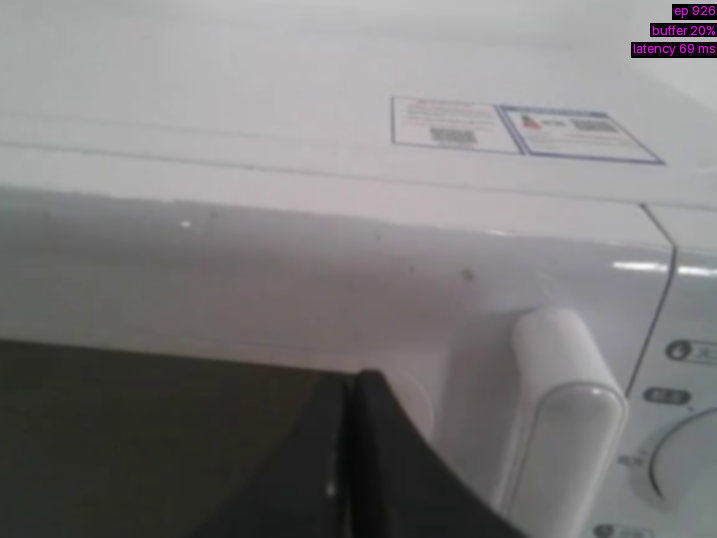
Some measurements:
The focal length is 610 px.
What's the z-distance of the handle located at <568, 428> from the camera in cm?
13.9 cm
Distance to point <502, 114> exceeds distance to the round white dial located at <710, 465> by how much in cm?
7.8 cm
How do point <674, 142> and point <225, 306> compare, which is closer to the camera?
Point <225, 306>
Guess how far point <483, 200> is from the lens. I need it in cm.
16.9 cm
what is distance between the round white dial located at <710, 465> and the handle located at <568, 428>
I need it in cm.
6.4 cm
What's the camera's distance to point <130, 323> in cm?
17.1 cm
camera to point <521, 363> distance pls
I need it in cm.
15.1 cm
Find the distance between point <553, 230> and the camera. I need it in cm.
15.6 cm
